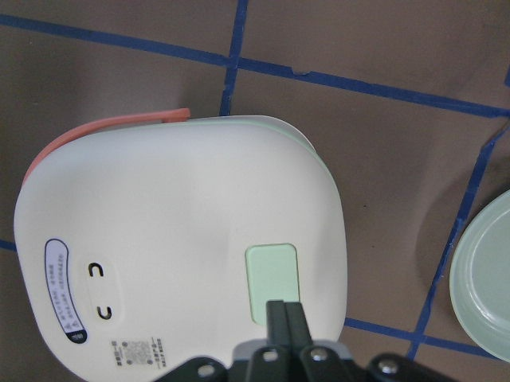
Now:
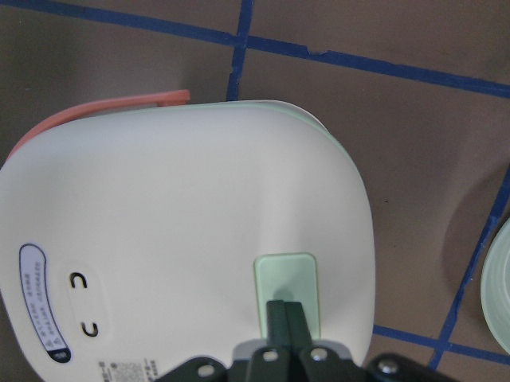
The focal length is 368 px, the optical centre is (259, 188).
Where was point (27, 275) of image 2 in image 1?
[51, 266]
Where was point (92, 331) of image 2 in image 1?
[106, 314]
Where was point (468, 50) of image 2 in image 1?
[433, 71]
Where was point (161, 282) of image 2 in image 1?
[167, 270]
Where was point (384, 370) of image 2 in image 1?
on the gripper
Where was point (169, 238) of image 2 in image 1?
[174, 232]
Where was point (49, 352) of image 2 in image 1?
[67, 333]
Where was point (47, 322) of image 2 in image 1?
[67, 307]
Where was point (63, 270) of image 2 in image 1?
[83, 261]
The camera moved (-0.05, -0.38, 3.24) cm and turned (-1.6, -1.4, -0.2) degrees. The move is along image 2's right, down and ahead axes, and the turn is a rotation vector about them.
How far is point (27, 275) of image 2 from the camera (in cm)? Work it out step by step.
Match in image 1: (51, 266)
Lens distortion: small
Corrected for the turn = (51, 266) rotated by (1.6, 1.4, 0.2) degrees = (64, 254)
Parallax in x = 64 - 27 = 37 px
Pixels from centre = 64 - 259 = -195 px
Depth = (focal length * move right - pixels from centre * move ahead) / parallax = (368 * (-0.05) - (-195) * 3.24) / 37 = (-18.4 - (-631.8)) / 37 = 613.4 / 37 = 16.6 cm
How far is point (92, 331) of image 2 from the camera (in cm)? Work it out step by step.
Match in image 1: (106, 314)
Lens distortion: small
Corrected for the turn = (106, 314) rotated by (1.6, 1.4, 0.2) degrees = (117, 301)
Parallax in y = 301 - 331 = -30 px
Pixels from centre = 301 - 188 = 113 px
Depth = (focal length * move down - pixels from centre * move ahead) / parallax = (368 * (-0.38) - 113 * 3.24) / (-30) = (-139.84 - 366.12) / (-30) = -505.96 / (-30) = 16.9 cm
